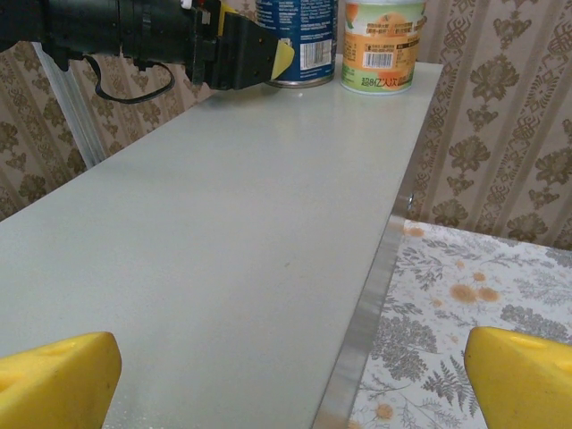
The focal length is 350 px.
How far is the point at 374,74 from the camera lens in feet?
1.10

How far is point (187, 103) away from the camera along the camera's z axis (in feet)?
2.57

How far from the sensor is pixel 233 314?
151 mm

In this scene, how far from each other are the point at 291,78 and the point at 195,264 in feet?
0.85

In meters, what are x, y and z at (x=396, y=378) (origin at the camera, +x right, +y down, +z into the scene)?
(0.148, 0.225, 0.475)

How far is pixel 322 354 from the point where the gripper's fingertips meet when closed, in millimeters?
47

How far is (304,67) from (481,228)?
0.55 meters

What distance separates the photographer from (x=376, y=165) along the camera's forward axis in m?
0.24

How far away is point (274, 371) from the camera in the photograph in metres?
0.13

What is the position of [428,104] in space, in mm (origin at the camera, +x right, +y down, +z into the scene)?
(132, -104, 327)

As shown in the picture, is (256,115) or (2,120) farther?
(2,120)

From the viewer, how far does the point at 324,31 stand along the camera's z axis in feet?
1.14

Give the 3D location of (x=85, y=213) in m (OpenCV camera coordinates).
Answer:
(-0.123, -0.001, 0.209)

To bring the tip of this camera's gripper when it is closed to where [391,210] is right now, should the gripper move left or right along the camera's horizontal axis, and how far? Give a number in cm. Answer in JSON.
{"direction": "right", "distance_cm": 5.9}

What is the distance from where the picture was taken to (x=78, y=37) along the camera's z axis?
0.887 feet

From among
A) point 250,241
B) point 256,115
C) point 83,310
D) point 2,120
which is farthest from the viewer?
point 2,120

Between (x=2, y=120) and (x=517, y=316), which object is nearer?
(x=517, y=316)

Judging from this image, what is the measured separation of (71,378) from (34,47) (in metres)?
0.97

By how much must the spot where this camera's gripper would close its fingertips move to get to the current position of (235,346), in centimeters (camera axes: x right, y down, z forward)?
(-2.2, 1.7, 4.5)

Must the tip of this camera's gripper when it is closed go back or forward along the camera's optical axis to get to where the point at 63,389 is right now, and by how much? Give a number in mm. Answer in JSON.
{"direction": "back", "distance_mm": 21}

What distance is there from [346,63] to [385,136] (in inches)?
4.67

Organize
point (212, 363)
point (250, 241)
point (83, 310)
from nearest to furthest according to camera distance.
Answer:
1. point (212, 363)
2. point (83, 310)
3. point (250, 241)

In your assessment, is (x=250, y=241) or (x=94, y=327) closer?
(x=94, y=327)

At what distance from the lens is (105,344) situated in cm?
8.7

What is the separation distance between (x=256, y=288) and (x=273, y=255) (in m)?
0.02

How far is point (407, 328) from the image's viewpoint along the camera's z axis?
534 millimetres

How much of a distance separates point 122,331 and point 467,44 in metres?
0.61
